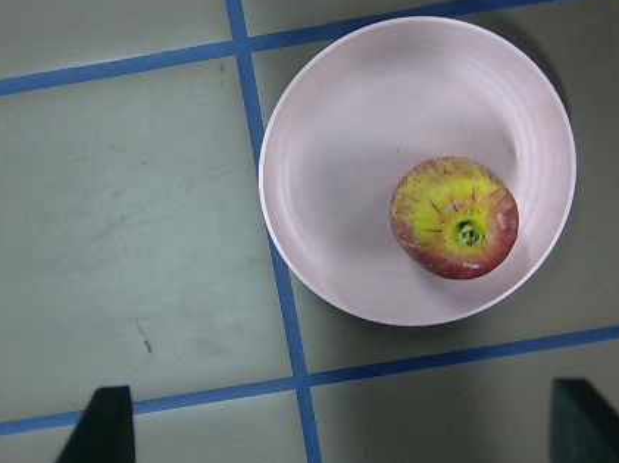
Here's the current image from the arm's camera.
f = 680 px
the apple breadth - 7.4 centimeters
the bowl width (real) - 19.8 centimeters
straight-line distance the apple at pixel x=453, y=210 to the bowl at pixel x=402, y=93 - 9.3 centimeters
